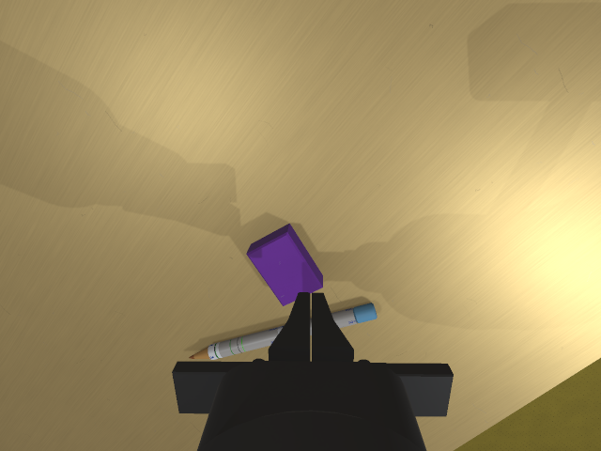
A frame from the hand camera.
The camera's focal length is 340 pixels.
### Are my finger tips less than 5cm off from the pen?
no

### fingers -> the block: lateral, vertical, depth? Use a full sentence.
The hand-frame displacement from the fingertips to the block is 1.4cm to the left, 0.4cm up and 3.8cm forward.

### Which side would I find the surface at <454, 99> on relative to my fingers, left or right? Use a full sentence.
The surface at <454, 99> is positioned to the gripper's right.

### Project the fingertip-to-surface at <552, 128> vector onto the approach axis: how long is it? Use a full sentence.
The gripper's remaining advance to be level with the surface at <552, 128> is 4.7cm.

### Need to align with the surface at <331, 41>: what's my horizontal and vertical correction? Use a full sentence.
Lining up the fingers on the surface at <331, 41> means moving them 0.9cm to the right and 12.1cm up.

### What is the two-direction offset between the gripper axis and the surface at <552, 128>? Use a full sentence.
The alignment correction needed for the surface at <552, 128> in the gripper's own frame is 12.5cm to the right and 8.0cm up.

